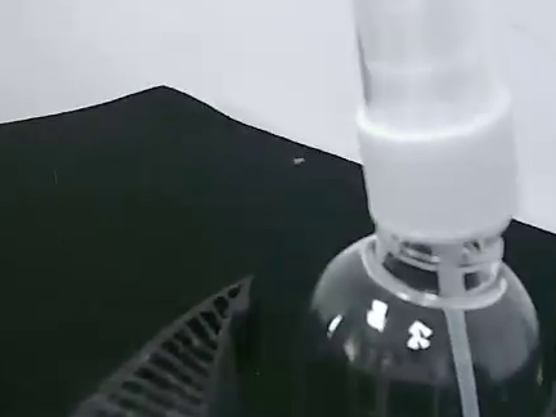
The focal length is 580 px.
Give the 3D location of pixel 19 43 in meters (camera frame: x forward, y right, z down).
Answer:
(0.749, -0.320, -0.206)

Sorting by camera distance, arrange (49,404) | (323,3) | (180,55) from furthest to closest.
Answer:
(180,55), (323,3), (49,404)

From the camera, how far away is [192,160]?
14.58 inches

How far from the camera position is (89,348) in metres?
0.219

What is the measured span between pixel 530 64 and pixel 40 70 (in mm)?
605

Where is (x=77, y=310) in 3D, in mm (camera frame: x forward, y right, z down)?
(237, -78, 40)

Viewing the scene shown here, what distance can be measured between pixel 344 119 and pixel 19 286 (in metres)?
0.260

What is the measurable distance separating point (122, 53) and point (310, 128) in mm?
254

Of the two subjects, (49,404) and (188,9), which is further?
(188,9)

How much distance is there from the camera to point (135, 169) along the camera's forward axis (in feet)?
1.151

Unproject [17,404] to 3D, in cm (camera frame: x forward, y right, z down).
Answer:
(19.7, -8.3, 6.3)

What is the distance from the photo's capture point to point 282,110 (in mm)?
475

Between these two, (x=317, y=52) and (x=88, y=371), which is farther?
(x=317, y=52)

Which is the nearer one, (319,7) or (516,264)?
(516,264)

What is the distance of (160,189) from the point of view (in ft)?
1.087

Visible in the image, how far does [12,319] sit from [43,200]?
9.6cm

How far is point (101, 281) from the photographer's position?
0.254 meters

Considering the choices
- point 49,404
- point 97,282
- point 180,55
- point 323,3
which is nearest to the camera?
point 49,404

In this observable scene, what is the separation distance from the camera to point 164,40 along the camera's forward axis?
21.79 inches

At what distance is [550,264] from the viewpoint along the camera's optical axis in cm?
30.0

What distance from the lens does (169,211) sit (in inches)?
12.32

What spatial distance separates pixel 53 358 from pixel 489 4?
0.297 m

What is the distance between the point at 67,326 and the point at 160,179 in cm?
13.0
